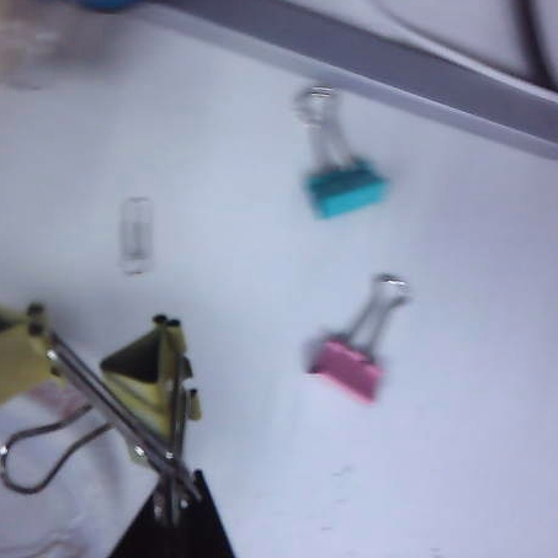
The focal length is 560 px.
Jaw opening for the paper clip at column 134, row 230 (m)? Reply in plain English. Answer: In reality, the paper clip at column 134, row 230 is 0.012 meters wide.
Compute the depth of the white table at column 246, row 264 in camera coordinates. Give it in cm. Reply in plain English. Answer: Relative to the camera, the white table at column 246, row 264 sits at a depth of 21.5 centimeters.
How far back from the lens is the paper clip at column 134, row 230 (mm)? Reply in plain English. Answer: The camera sees the paper clip at column 134, row 230 at a depth of 209 millimeters.
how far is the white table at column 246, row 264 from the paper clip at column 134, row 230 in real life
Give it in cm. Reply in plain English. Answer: distance from the paper clip at column 134, row 230 to the white table at column 246, row 264 is roughly 4.4 centimeters
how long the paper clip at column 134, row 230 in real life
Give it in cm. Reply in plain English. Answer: The estimate for the length of the paper clip at column 134, row 230 is 2.8 centimeters.
